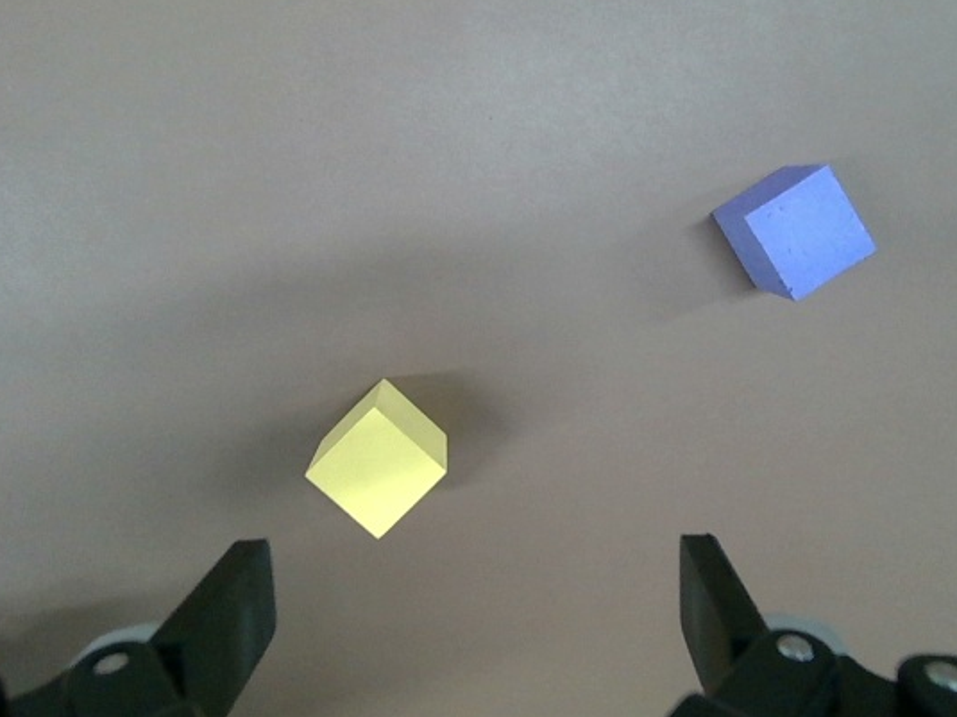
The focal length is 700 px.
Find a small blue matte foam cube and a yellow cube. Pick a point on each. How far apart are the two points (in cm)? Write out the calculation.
Small blue matte foam cube: at (793, 227), depth ~ 40.7 cm
Yellow cube: at (383, 456), depth ~ 40.9 cm
Difference in the image plane ~ 27.7 cm
Depth difference = 40.9 - 40.7 = 0.2 cm
Total distance = sqrt(difference in the image plane**2 + depth difference**2) = sqrt(27.7**2 + 0.2**2) = 27.7 cm
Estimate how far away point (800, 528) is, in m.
0.505
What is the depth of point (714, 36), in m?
0.443
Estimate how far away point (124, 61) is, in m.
0.420
